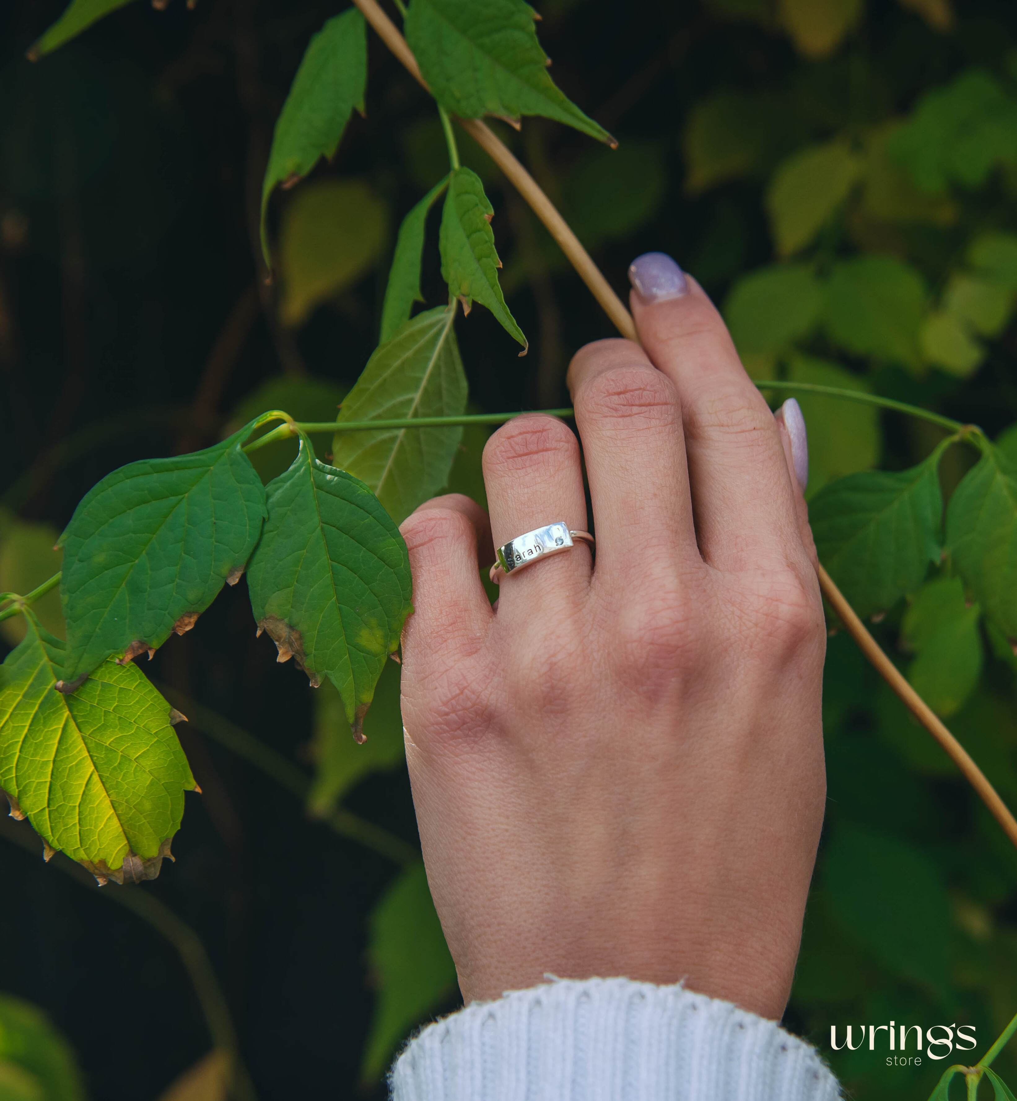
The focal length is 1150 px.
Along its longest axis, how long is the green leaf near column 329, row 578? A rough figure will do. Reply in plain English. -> Physically, the green leaf near column 329, row 578 is about 5 cm in length.
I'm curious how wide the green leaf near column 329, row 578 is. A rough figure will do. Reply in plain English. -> To grasp the green leaf near column 329, row 578, the gripper must open about 3 cm.
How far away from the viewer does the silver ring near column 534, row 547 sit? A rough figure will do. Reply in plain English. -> The camera depth at the silver ring near column 534, row 547 is 22 cm.
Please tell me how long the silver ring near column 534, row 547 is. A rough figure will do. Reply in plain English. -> The maximum extent of the silver ring near column 534, row 547 is roughly 2 cm.
